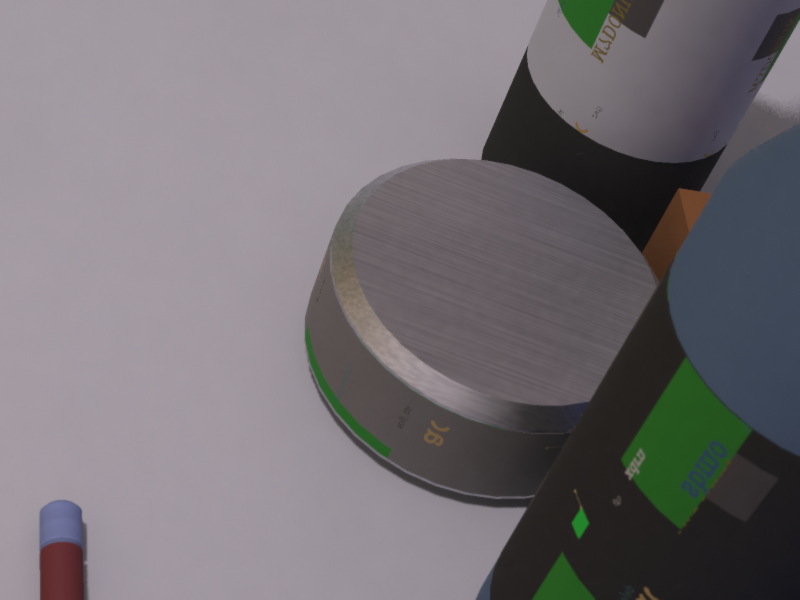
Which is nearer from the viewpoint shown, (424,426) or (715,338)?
(715,338)

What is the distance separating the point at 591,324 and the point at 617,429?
9.2cm

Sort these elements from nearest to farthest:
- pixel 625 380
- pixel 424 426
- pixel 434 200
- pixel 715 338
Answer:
pixel 715 338
pixel 625 380
pixel 424 426
pixel 434 200

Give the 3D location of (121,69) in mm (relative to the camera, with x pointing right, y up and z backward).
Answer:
(-76, 63, -458)

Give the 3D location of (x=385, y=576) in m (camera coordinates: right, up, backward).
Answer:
(-0.003, -0.062, -0.374)

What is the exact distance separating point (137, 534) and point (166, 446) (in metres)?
0.025

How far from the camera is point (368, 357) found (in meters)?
0.377

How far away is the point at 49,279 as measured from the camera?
0.403 m

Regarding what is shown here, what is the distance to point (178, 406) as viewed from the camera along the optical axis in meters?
0.389

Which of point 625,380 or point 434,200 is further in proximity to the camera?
point 434,200

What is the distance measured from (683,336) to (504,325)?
0.349ft

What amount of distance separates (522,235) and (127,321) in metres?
0.097

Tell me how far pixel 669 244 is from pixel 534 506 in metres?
0.109

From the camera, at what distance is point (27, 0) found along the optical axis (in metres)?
0.466

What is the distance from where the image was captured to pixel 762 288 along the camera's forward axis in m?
0.264

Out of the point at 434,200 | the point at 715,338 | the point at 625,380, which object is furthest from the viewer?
the point at 434,200

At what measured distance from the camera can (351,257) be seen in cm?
38.6

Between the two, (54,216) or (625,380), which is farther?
(54,216)

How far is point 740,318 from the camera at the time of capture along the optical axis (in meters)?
0.268

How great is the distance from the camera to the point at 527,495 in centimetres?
39.3

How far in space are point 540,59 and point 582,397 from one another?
0.336 ft

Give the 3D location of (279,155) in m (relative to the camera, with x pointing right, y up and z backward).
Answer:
(-0.033, 0.039, -0.453)

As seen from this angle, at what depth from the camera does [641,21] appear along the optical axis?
15.88 inches
